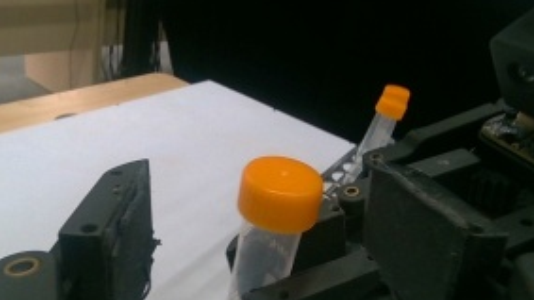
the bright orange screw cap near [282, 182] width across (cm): 1.9
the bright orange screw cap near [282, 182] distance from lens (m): 0.099
